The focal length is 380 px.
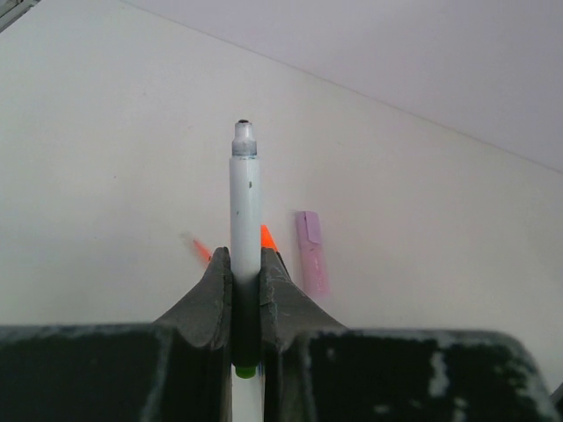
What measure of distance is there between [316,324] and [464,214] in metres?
0.55

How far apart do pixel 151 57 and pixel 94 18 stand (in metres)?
0.11

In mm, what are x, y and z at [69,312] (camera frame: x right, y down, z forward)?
(-153, 73, 260)

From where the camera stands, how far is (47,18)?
0.47m

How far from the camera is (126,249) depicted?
31.0 centimetres

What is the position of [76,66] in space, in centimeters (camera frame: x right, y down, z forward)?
(-24.7, -17.4, 43.4)

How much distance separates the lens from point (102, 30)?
502mm

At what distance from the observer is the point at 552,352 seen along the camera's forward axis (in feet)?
1.46

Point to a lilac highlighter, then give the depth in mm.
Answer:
(310, 251), 382 mm

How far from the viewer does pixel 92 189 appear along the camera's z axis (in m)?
0.34

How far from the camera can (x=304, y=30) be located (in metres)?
0.60

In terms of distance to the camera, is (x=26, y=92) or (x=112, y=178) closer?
(x=112, y=178)

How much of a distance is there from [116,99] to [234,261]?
39.1cm

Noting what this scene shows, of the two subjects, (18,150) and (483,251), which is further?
(483,251)

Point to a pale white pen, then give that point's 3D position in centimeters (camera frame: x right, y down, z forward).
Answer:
(244,202), at (-1.0, -0.2, 10.3)

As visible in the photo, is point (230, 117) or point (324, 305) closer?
point (324, 305)

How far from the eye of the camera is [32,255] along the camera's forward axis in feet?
0.90

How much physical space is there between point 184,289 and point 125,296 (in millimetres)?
47

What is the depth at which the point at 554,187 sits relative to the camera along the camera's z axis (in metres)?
0.76
